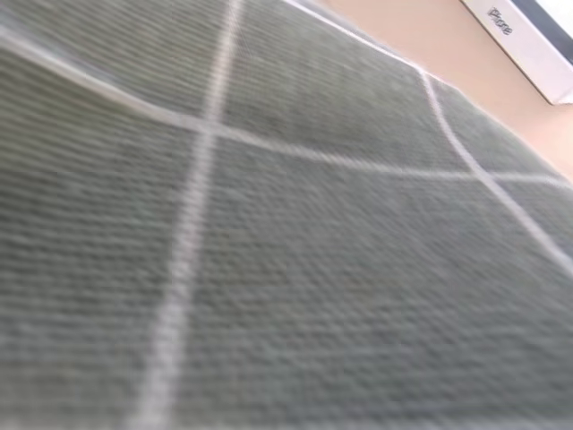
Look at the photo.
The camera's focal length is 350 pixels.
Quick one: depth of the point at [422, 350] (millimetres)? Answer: 82 millimetres
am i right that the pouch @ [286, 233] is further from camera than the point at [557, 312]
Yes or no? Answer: no
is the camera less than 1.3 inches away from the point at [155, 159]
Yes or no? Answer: no
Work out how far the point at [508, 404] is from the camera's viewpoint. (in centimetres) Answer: 8.0 centimetres
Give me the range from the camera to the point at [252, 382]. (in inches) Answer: 2.6 inches
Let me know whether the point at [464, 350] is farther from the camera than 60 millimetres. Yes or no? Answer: yes
